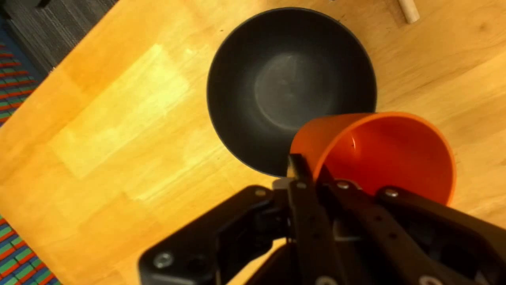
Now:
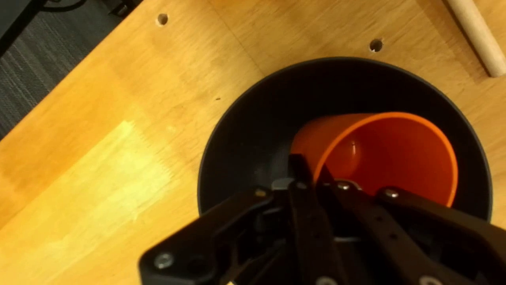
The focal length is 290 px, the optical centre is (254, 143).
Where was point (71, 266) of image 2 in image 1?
[123, 145]
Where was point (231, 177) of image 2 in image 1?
[227, 84]
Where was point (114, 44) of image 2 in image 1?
out of view
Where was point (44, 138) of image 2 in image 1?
[99, 54]
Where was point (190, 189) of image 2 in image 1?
[202, 95]
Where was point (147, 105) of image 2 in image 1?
[172, 33]
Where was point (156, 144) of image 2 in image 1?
[178, 62]
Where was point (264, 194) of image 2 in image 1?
on the gripper
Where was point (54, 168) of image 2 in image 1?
[107, 77]
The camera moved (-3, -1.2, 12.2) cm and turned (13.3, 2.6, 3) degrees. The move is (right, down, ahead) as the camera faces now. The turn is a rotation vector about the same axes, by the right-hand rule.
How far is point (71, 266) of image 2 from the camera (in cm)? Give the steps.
Match in image 1: (123, 145)
Lens distortion: small
Without the rotation = (123, 145) rotated by (-13.3, -2.6, -3) degrees = (104, 222)
Parallax in y = 222 - 266 = -44 px
Pixels from centre = 222 - 143 = 79 px
Depth = (focal length · move down - pixels from centre · move ahead) / parallax = (290 · (-1.2) - 79 · 12.2) / (-44) = (-348 - 963.8) / (-44) = -1311.8 / (-44) = 29.8 cm
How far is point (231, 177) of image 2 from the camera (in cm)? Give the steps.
Match in image 1: (227, 84)
Lens distortion: small
Without the rotation = (227, 84) rotated by (-13.3, -2.6, -3) degrees = (213, 154)
Parallax in y = 154 - 177 = -23 px
Pixels from centre = 154 - 143 = 11 px
Depth = (focal length · move down - pixels from centre · move ahead) / parallax = (290 · (-1.2) - 11 · 12.2) / (-23) = (-348 - 134.2) / (-23) = -482.2 / (-23) = 21.0 cm
